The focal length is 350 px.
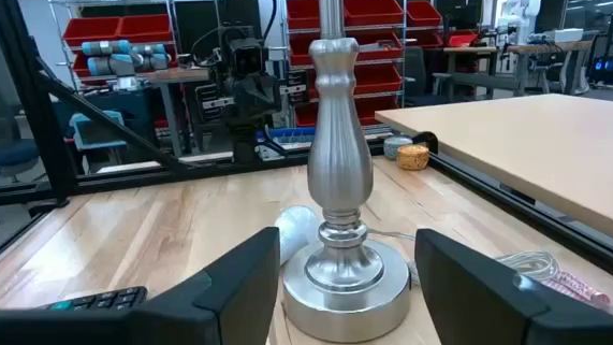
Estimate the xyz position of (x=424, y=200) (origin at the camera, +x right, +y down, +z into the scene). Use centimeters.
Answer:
(19.0, 4.5, 55.4)

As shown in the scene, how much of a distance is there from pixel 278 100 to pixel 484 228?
364 mm

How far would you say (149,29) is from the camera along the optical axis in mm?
3767

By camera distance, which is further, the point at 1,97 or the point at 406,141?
the point at 1,97

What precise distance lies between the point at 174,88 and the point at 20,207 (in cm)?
214.9

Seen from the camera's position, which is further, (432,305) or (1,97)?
(1,97)

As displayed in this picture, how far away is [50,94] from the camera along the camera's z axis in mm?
657

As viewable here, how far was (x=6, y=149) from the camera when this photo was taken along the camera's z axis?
272.2cm

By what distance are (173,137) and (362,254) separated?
8.142ft

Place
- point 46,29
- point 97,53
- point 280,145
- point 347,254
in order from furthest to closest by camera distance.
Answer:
point 46,29, point 97,53, point 280,145, point 347,254

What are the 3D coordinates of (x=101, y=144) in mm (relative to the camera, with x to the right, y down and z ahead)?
(-1336, -181, 2297)

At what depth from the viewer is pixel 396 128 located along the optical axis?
1012 millimetres

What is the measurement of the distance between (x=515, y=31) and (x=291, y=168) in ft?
10.141

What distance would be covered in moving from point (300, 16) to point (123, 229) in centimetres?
313.0

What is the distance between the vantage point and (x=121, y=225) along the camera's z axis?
21.94 inches

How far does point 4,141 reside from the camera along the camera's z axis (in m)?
2.866

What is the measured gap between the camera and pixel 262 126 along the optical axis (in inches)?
29.34

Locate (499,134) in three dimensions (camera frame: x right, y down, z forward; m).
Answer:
(0.463, -0.090, 0.817)

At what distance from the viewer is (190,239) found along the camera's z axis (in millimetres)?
499

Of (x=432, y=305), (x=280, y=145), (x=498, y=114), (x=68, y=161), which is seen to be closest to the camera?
(x=432, y=305)

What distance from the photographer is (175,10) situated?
3.923 m

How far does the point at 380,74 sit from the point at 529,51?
1303mm

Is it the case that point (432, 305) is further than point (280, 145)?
No
